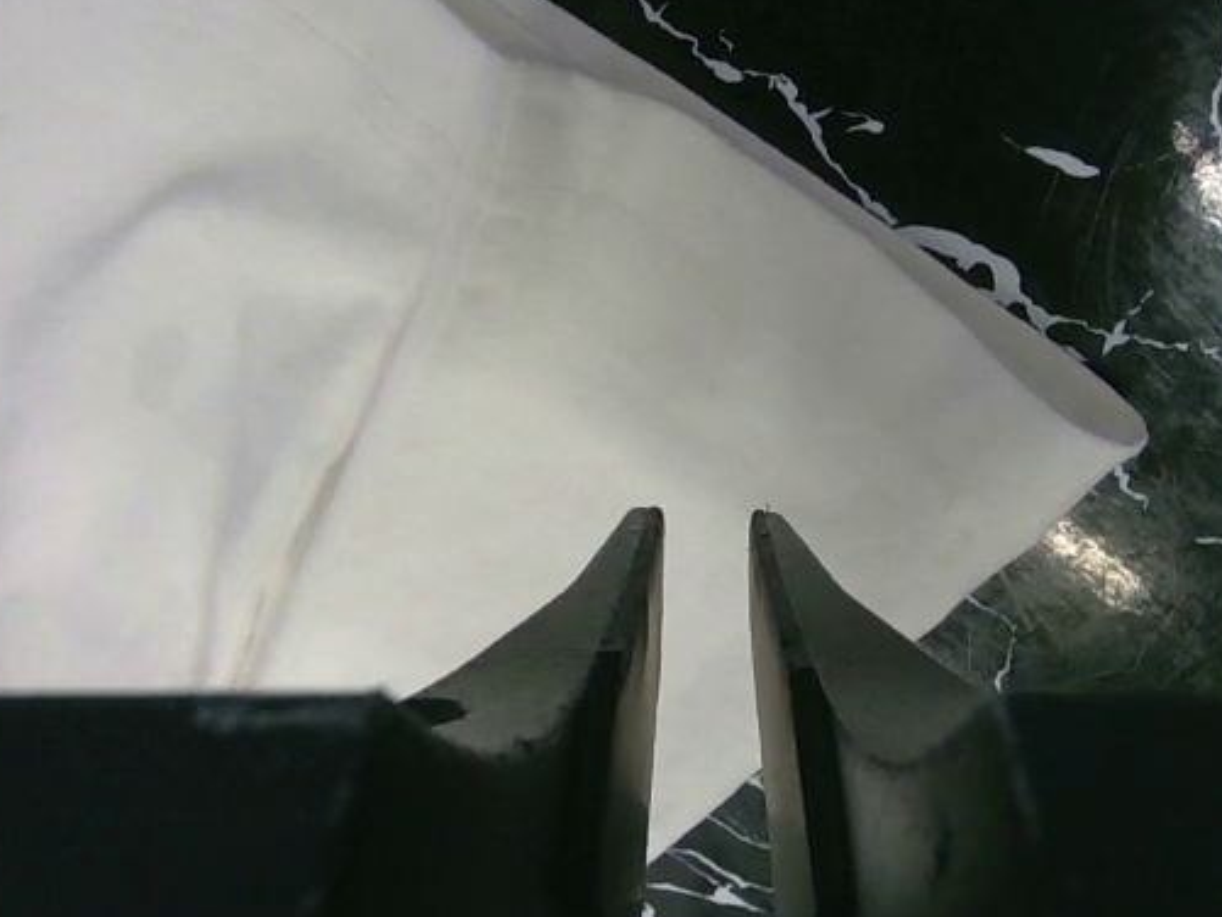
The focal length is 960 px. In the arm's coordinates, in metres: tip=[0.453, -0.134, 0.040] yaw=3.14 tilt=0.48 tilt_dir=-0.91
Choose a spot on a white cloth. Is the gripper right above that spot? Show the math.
White cloth: at (332, 310)
Spot straight below the gripper: (751, 445)
Gap right in the picture ≈ -0.081 m
Gap up in the picture ≈ 0.019 m
Picture right, in the arm's axes = (cos(yaw), sin(yaw)) = (cos(3.14), sin(3.14)) = (-1.000, 0.002)
Picture up, in the arm's axes = (-sin(yaw), cos(yaw)) = (-0.002, -1.000)
Move = gap right * picture right + gap up * picture up = -0.081 * (-1.000, 0.002) + 0.019 * (-0.002, -1.000) = (0.081, -0.019) m
Goal = tip + move = (0.453, -0.134) + (0.081, -0.019) = (0.534, -0.153) m
Length of the move = sqrt(0.081^2 + (-0.019)^2) = 0.083 m
Lined up (within 0.02 m)? 0.083 >= 0.02, so no
